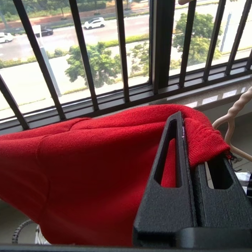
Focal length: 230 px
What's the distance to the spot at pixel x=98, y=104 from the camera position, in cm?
95.7 cm or so.

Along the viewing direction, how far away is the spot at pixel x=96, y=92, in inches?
That's 37.5 in.

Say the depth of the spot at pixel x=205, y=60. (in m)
1.016 m.

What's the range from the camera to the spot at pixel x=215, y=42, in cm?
94.4 cm, roughly.

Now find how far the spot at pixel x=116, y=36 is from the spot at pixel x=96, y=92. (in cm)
Roughly 24.3 cm.

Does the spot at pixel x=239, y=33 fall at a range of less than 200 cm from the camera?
Yes.

